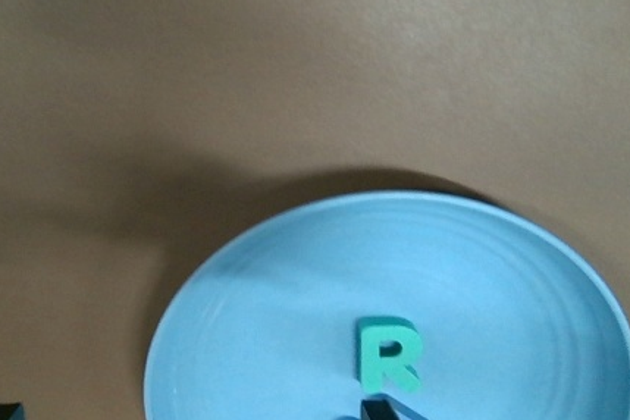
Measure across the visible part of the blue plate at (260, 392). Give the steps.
Real size ≈ 19.1 cm
Edge pixels: (146, 409), (627, 323)
Apparent size = √((627 - 146)² + (409 - 323)²) = 489 px
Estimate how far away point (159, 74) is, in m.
0.216
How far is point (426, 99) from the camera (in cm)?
21.1
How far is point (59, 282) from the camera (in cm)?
25.1
